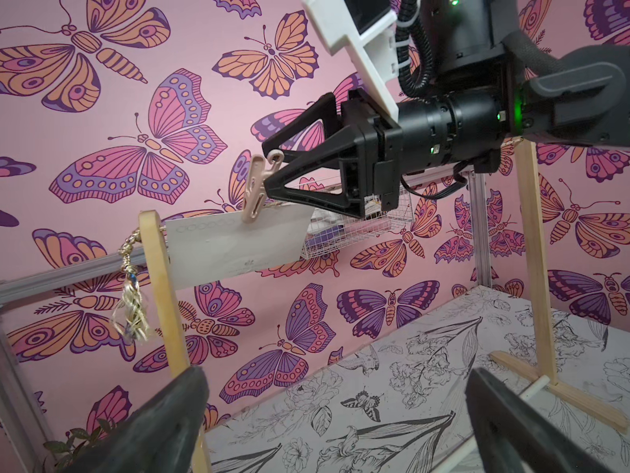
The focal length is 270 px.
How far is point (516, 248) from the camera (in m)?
0.840
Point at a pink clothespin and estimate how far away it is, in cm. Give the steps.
Pixel: (256, 196)
Edges: (241, 218), (271, 151)
Apparent span = √((271 − 241)² + (218 − 151)²) = 73 px
True span ≈ 6.5 cm
Distance from the camera = focal length × true span ÷ apparent span = 270 × 6.5 ÷ 73 = 24.0 cm
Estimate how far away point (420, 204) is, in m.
0.826
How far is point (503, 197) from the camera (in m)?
0.833
